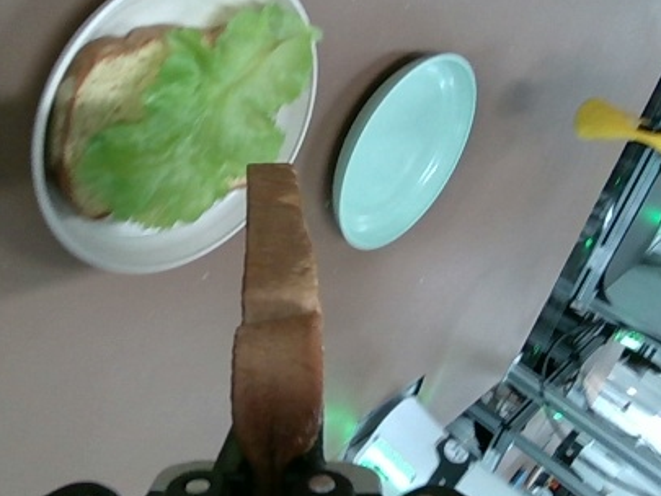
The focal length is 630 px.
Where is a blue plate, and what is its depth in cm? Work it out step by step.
Position in the image: (403, 144)
Opposite edges: (349, 242), (456, 55)
Span in the image = sqrt((456 - 349)**2 + (242 - 55)**2) = 215 px
Physical span ~ 20.1 cm
Depth = focal length * physical span / span in the image = 630 * 20.1 / 215 = 58.9 cm
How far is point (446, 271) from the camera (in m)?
0.913
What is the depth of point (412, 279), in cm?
82.7
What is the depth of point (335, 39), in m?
0.482
